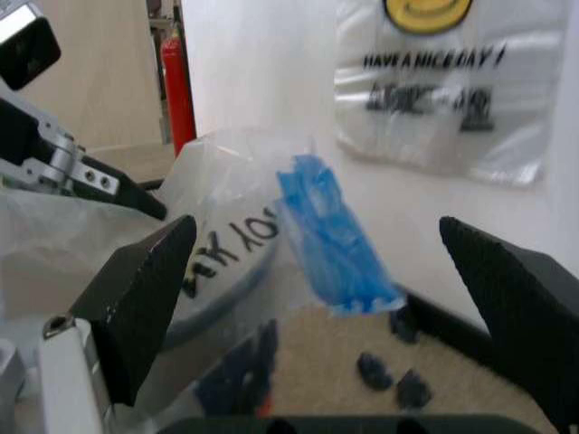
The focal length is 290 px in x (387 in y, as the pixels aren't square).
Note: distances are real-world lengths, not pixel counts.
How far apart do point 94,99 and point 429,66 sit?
6.692 feet

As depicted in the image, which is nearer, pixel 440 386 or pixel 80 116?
pixel 440 386

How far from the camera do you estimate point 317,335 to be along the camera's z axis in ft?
1.764

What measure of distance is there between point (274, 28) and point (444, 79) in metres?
0.382

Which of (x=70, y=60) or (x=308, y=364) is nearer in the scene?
(x=308, y=364)

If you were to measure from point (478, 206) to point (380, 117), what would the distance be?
17.8 cm

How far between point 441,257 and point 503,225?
0.097m

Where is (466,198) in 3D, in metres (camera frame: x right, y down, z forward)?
(0.264, -0.022, 0.428)

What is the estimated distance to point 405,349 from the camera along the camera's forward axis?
495mm

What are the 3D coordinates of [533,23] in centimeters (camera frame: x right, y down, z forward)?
(27.8, -16.4, 32.7)

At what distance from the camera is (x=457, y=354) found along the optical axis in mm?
477

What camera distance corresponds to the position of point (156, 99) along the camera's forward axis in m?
1.983

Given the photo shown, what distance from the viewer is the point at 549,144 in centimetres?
34.7

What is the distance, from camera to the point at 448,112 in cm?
40.8

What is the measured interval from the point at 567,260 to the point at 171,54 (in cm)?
108.5

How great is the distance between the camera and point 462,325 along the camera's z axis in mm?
467

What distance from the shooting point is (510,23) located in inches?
13.30

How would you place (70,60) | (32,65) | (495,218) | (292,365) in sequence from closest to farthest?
(32,65) < (495,218) < (292,365) < (70,60)

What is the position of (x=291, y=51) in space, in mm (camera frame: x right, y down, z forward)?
(11, -264, 620)

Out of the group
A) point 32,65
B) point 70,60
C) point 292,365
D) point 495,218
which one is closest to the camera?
point 32,65

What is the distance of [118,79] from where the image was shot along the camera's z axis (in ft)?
6.104

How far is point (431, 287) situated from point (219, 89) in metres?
0.684

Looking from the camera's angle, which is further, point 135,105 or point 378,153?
point 135,105
